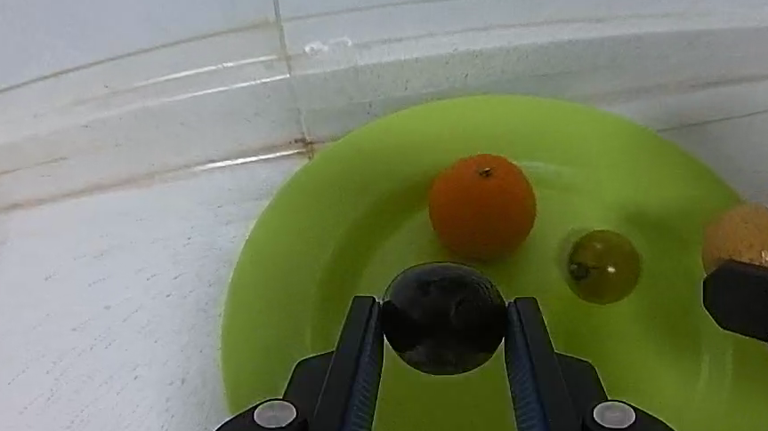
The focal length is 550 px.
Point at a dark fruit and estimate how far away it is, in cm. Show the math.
Pixel: (441, 315)
Endpoints: (443, 263), (443, 374)
Span in pixels = 374 - 263 = 111 px
Real span ~ 2.4 cm
Distance = focal length * real span / span in pixels = 550 * 2.4 / 111 = 11.9 cm
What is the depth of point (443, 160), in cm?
23.6
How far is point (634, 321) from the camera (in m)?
0.197
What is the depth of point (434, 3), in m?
0.238
